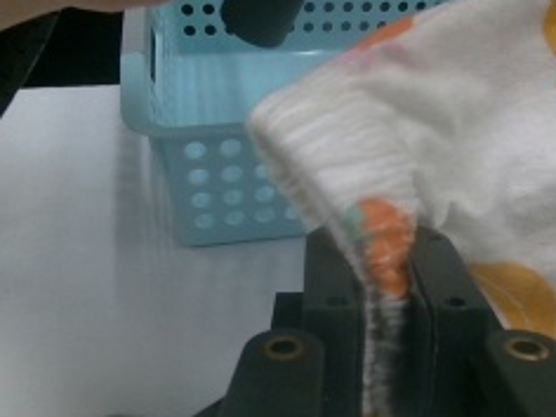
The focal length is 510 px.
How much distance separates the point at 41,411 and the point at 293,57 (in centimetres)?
29.7

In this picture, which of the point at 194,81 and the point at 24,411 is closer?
the point at 24,411

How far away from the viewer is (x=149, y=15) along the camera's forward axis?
0.292 meters

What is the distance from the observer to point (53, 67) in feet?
4.122

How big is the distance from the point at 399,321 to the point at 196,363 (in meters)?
0.168

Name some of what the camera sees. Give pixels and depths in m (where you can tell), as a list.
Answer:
- perforated blue basket [215, 175]: 0.236 m
- thin strip [387, 307]

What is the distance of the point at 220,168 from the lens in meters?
0.233

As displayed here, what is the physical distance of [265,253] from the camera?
0.276m

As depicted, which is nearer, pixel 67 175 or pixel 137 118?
pixel 137 118

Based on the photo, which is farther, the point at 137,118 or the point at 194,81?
the point at 194,81

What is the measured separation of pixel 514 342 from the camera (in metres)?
0.066

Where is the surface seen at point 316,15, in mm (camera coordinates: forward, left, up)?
(396, -31, 147)

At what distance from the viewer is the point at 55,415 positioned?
0.217 metres

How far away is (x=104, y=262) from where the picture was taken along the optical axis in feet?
0.894

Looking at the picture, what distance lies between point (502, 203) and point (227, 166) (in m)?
0.151

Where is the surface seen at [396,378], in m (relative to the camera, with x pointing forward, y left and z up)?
(0.082, -0.020, -0.028)

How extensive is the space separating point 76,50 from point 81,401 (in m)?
1.163

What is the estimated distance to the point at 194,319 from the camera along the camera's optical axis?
24.8 centimetres
